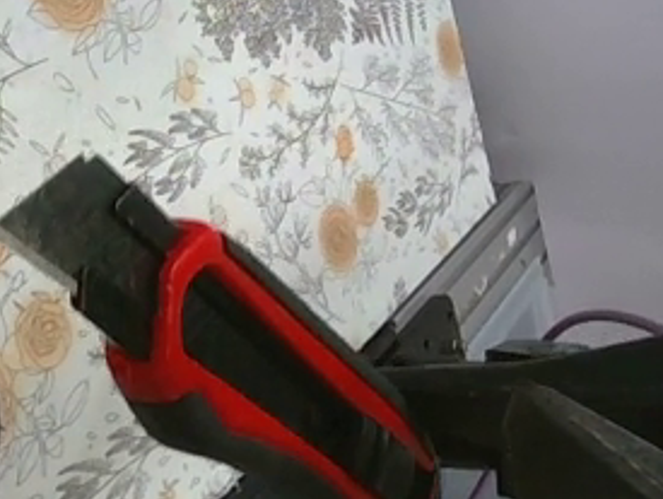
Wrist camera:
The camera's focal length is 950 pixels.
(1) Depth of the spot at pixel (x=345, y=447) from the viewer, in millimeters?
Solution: It's 186 mm away.
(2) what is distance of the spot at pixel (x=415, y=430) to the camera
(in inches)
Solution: Estimated at 8.8 in.
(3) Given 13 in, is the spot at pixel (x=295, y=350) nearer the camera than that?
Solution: Yes
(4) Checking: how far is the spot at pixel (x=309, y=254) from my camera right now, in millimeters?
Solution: That's 507 mm.
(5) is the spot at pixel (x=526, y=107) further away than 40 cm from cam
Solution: Yes
